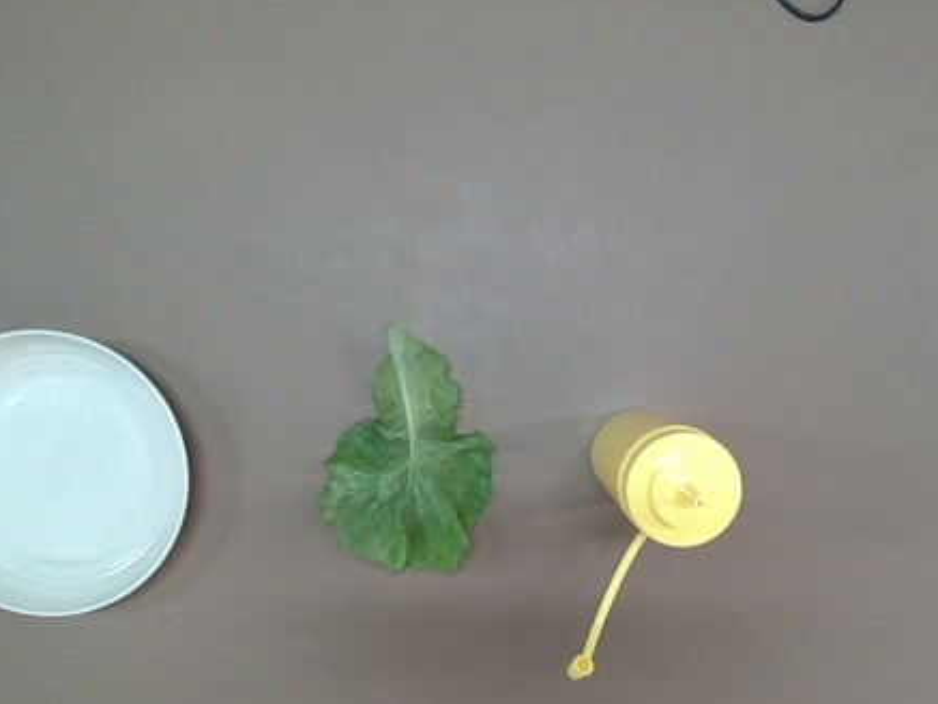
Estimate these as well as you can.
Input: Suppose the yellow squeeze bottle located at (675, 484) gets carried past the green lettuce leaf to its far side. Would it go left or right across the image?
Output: left
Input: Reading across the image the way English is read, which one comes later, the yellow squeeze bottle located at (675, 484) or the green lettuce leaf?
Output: the yellow squeeze bottle
